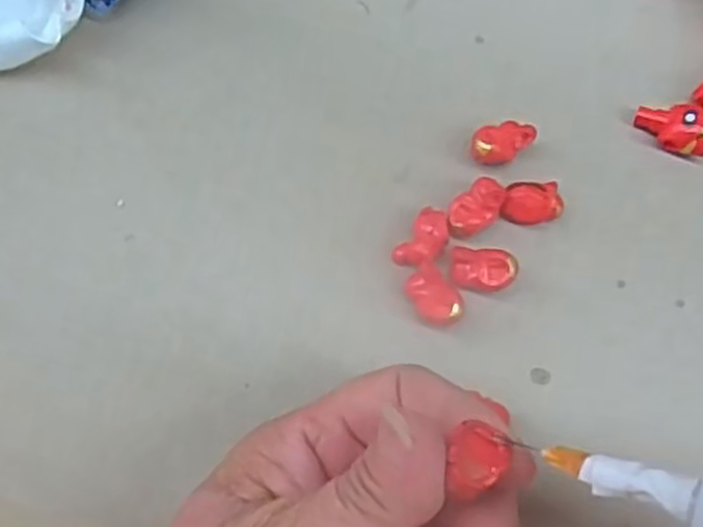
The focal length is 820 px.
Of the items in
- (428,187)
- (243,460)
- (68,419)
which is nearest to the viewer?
(243,460)

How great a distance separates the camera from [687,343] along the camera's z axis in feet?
0.873

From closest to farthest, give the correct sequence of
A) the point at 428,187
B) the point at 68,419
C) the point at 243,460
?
the point at 243,460 < the point at 68,419 < the point at 428,187

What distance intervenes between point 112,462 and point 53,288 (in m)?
0.060

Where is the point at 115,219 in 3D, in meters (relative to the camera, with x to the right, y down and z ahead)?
(-0.078, -0.015, 0.270)

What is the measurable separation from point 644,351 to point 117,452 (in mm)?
170

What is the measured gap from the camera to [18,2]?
28.7cm

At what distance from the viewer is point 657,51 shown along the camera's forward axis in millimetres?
303

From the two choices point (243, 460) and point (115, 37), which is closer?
point (243, 460)

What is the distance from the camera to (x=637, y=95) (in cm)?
29.5

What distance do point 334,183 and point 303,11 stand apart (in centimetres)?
6.8

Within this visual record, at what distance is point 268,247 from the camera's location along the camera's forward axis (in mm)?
271

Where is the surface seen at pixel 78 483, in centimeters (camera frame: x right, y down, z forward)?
(-8.4, 6.8, 24.9)

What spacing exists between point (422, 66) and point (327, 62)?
34 millimetres

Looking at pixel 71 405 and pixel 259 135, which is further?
pixel 259 135

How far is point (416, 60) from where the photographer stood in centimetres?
29.6

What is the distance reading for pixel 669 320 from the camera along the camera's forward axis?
26.9cm

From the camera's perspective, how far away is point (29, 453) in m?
0.252

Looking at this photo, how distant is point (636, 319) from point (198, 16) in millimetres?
185

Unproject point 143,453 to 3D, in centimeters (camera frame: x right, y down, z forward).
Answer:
(-6.5, 5.9, 25.2)

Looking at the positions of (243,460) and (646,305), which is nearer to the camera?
(243,460)

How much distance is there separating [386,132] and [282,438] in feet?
0.408

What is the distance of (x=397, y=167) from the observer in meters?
0.284
